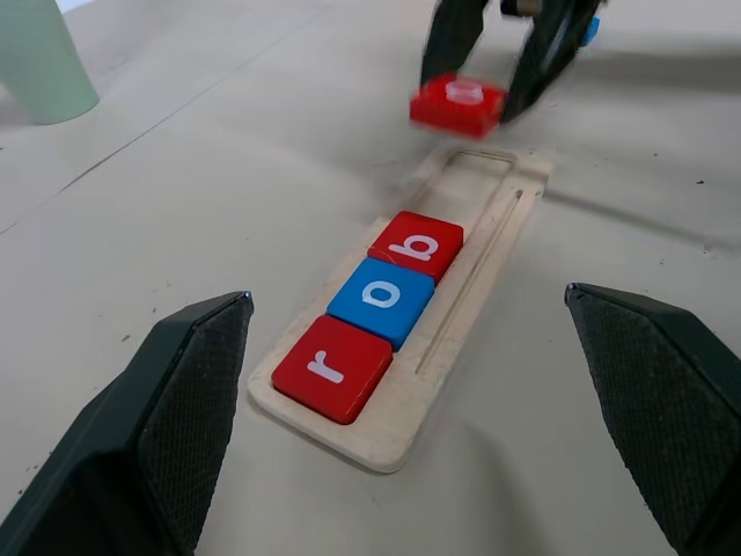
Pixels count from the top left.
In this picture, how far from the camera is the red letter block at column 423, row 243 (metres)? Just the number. 0.184
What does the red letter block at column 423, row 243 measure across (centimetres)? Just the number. 3.2
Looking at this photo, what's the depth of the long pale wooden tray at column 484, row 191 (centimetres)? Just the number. 21.5
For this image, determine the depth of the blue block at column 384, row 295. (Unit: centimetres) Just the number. 16.6
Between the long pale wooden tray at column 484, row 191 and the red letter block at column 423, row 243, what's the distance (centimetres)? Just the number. 5.3
